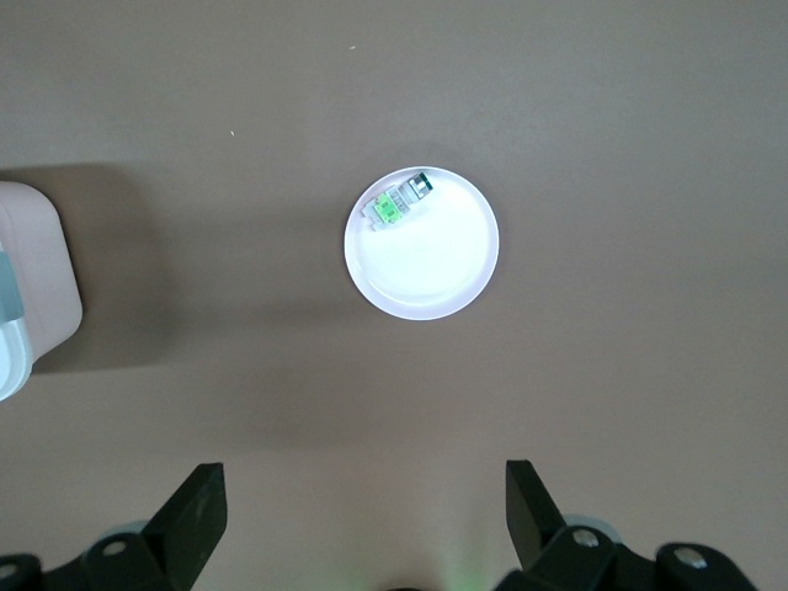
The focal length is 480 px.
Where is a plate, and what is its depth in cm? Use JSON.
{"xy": [431, 265], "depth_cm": 58.8}
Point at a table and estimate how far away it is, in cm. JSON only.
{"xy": [363, 475], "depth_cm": 67.0}
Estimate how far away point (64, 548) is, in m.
0.70
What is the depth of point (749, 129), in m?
0.55
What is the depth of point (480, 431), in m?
0.65
